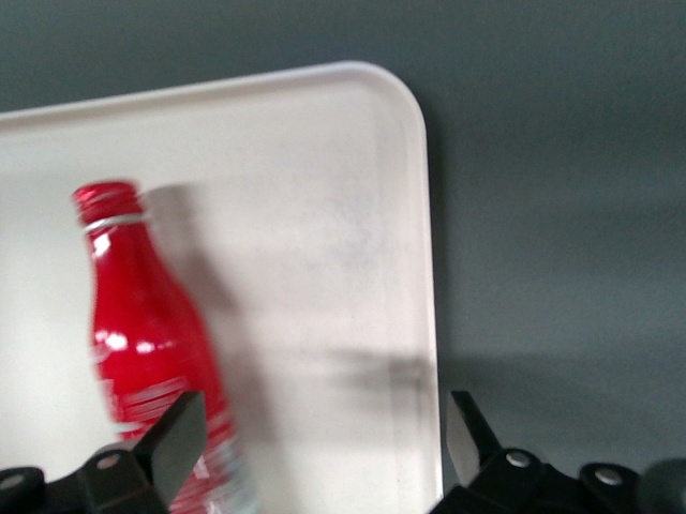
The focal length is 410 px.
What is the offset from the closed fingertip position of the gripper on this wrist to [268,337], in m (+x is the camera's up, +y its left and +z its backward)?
(0.011, 0.032, -0.064)

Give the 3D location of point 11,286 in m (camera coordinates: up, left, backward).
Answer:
(-0.018, 0.205, -0.249)

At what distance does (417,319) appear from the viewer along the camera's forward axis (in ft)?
0.67

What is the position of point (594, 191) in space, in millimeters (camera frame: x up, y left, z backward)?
(30, -110, -183)

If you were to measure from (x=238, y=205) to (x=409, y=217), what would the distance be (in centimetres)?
8.8

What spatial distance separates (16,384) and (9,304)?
0.05m

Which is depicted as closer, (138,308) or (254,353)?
(138,308)

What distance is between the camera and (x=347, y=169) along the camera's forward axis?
20.1cm

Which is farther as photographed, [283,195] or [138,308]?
[283,195]

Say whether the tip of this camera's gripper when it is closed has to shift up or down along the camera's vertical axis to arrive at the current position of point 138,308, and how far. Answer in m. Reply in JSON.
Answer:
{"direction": "up", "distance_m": 0.030}

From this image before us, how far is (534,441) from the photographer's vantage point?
200mm

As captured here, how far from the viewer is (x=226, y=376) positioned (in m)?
0.23

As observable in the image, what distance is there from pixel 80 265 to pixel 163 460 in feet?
0.57

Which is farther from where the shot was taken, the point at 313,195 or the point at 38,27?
the point at 38,27

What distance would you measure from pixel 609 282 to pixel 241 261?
0.582 feet

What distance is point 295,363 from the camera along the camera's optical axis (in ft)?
0.71

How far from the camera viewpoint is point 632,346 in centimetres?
18.7

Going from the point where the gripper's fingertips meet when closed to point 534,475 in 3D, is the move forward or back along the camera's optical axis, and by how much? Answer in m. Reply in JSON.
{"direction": "back", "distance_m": 0.066}

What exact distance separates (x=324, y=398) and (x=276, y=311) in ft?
0.17

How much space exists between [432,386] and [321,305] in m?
0.07

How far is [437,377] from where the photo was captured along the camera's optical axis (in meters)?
0.20

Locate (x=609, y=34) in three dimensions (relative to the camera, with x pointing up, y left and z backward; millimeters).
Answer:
(95, -111, -174)

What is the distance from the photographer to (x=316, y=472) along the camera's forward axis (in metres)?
0.22

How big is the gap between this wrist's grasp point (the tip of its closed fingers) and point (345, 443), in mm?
77

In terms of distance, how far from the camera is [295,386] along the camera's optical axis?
0.22 meters
